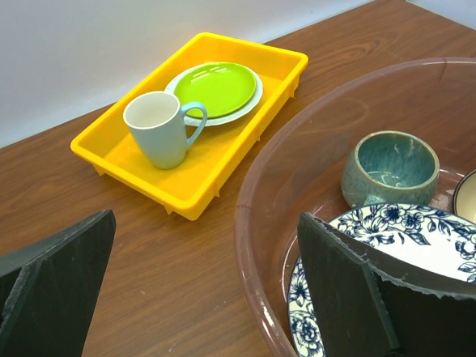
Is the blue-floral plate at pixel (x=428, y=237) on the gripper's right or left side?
right
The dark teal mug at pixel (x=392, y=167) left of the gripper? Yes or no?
no
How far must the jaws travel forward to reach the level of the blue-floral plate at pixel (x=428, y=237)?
roughly 75 mm
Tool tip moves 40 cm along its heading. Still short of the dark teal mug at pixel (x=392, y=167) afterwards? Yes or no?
no
